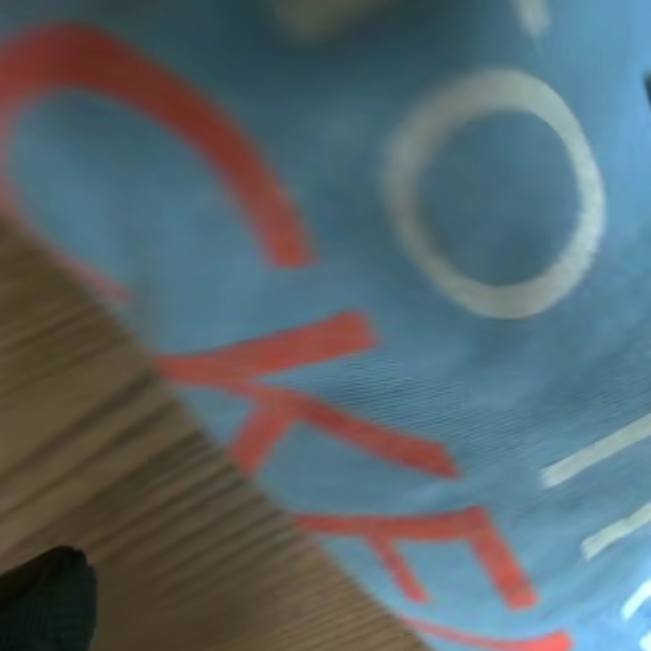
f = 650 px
How long is a straight line from the fingertips to the T-shirt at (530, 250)?
5.6 centimeters
